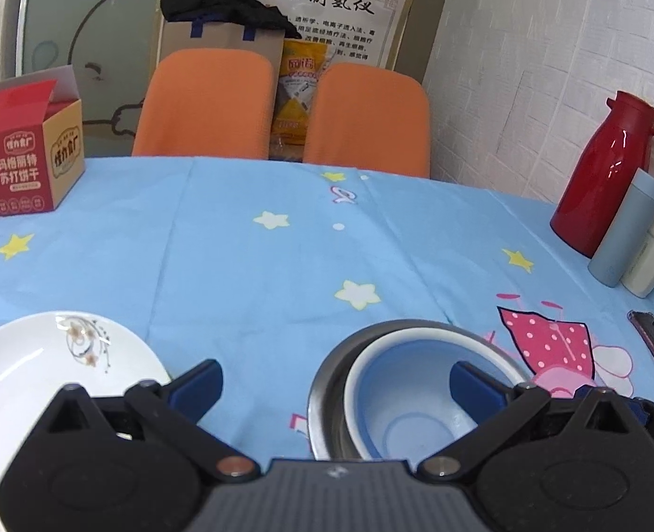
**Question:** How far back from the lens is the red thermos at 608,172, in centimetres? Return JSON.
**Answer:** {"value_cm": 41.0}

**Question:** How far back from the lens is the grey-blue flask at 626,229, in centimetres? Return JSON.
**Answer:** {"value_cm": 35.9}

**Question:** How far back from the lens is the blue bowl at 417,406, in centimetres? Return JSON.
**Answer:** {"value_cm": 20.6}

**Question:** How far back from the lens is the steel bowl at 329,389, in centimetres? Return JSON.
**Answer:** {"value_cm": 16.5}

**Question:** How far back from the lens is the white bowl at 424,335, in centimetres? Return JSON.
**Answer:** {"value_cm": 20.0}

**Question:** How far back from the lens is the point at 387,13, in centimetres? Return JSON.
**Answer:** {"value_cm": 107.1}

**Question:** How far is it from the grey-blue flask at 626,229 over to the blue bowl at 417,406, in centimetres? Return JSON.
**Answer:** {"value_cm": 42.1}

